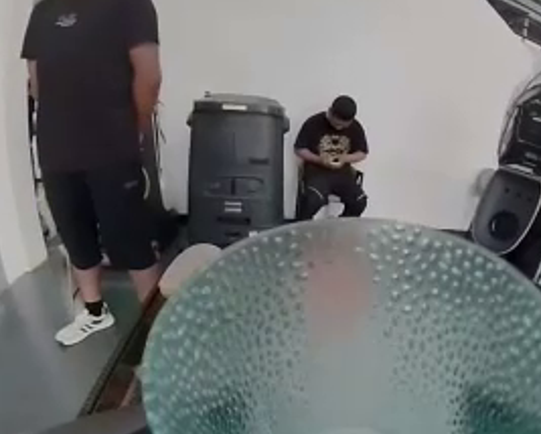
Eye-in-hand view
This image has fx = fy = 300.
1. How far is the dark bin near (234, 163) away from the spot at (262, 65), in m? Round it.
I'd say 1.0 m.
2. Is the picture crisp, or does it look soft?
It looks rather soft and a bit blurry, with little fine detail.
3. In this picture, how far from the camera is the spot at (148, 232), in m? Round it.
1.2 m or so.
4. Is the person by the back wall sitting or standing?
That person is sitting down with their head bowed.
5. In this image, which is closer: the spot at (475, 78) or the dark bin near (234, 163)?
The dark bin near (234, 163) is nearer.
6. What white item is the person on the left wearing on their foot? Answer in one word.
Shoe
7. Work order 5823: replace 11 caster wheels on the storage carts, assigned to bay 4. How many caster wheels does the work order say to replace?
11 caster wheels
